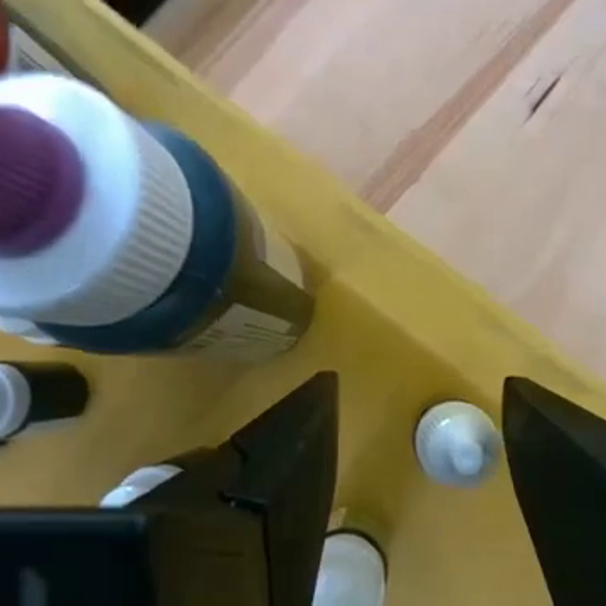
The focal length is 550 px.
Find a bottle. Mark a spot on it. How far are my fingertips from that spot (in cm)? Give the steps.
Where the fingertips would meet: at (433, 403), depth: about 11.0 cm
Bottle: at (85, 228), depth: about 5.5 cm
Forward = object depth - fingertip depth = 5.5 - 11.0 = -5.5 cm
Right of the fingertips: about -4.0 cm
Down from the fingertips: about -2.7 cm
Straight-line distance = sqrt(forward^2 + right^2 + down^2) = sqrt((-5.5)^2 + (-4.0)^2 + (-2.7)^2) = 7.3 cm
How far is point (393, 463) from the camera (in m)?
0.146
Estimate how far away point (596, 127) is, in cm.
15.3
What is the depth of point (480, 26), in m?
0.158
